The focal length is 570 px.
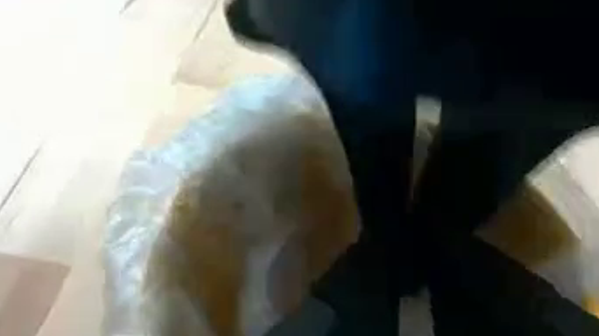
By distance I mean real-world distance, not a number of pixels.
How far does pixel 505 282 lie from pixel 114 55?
0.805 feet

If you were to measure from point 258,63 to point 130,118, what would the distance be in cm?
6.3

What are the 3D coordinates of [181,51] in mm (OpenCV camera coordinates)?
(-56, -56, 279)

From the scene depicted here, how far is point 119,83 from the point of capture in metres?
0.268

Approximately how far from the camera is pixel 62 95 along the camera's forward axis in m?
0.265

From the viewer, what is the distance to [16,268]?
8.53 inches

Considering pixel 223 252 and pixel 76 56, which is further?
pixel 76 56

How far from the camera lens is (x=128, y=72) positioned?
0.272 meters

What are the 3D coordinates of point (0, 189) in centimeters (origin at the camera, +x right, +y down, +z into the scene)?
(-11.6, 0.8, 23.7)

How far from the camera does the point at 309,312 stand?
0.225ft

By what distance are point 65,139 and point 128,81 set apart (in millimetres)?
39

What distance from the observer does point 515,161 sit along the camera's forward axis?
95 millimetres

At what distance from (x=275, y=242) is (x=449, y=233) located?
5.6 centimetres

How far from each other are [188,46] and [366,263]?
0.726ft

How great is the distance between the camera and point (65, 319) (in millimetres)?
205

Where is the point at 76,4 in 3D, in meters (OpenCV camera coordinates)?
(-0.114, -0.085, 0.302)

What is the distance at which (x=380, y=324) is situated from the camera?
2.56 inches

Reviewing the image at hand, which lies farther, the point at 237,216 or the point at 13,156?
the point at 13,156

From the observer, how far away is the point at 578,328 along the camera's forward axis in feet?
0.203

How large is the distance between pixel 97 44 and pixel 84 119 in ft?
0.157
